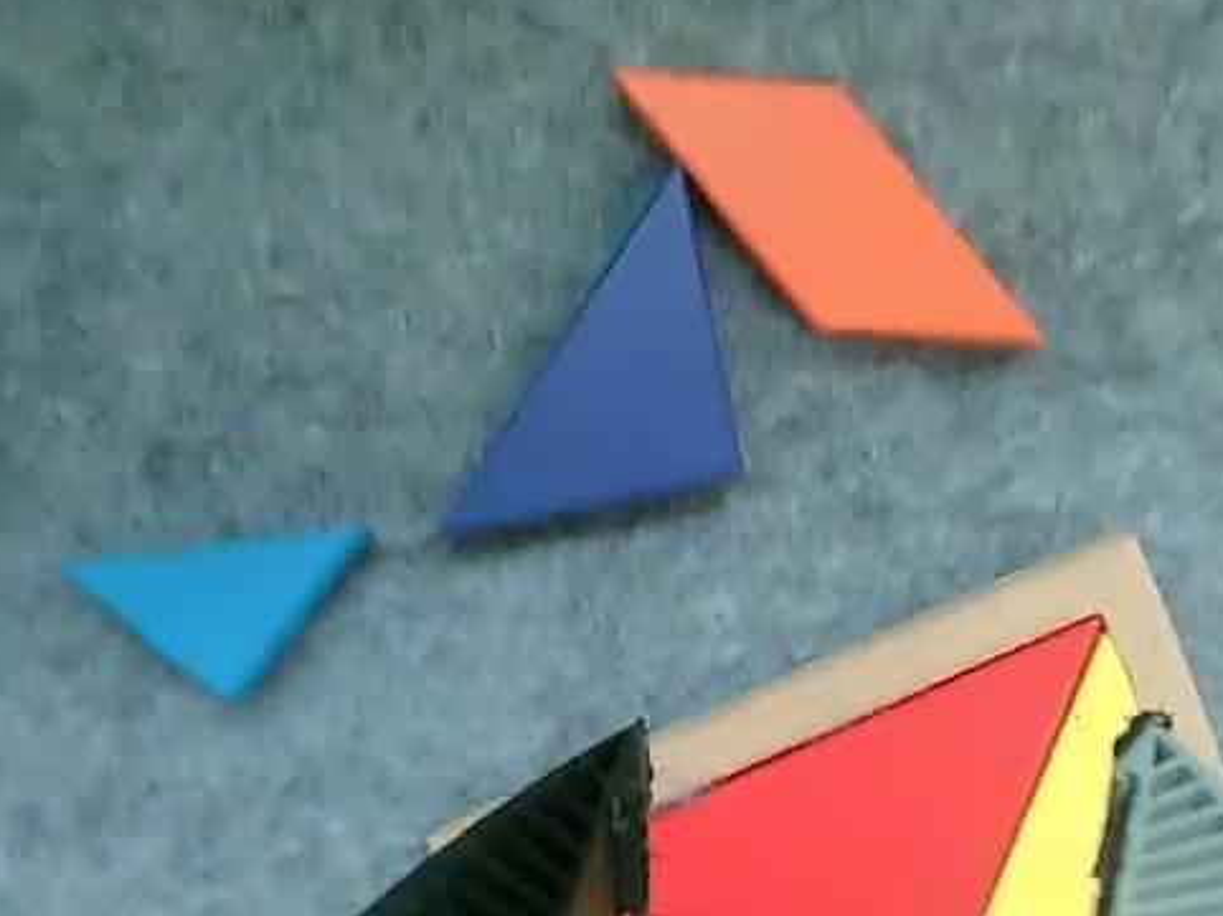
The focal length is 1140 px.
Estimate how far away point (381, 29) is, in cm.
17.9
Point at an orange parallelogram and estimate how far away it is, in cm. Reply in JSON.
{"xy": [825, 199], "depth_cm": 17.4}
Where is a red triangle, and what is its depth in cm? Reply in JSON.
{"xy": [889, 836], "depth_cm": 18.2}
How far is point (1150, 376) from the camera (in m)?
0.184
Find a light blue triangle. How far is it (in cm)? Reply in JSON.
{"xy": [216, 602], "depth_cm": 18.1}
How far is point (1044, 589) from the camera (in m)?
0.179
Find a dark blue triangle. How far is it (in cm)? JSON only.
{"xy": [612, 394], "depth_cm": 17.7}
